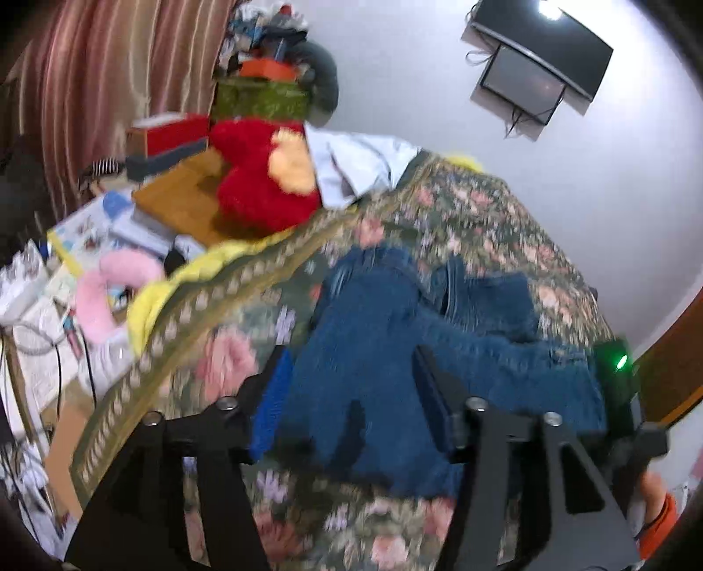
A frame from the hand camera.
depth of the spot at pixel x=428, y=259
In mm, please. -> 406
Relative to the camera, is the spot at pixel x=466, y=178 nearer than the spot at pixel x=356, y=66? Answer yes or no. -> Yes
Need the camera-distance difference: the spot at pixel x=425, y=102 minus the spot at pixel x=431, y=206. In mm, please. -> 662
